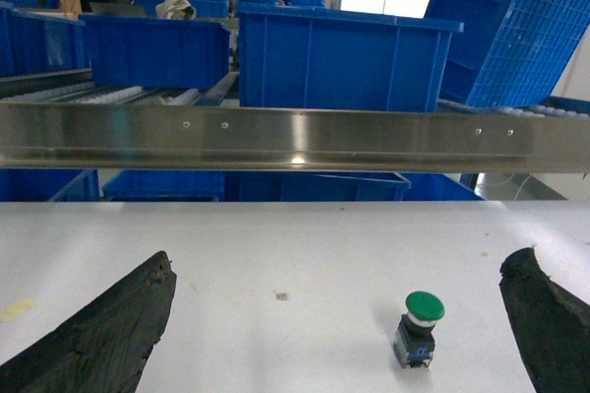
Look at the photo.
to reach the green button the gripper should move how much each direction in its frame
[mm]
Right by 108 millimetres / down by 228 millimetres / forward by 193 millimetres
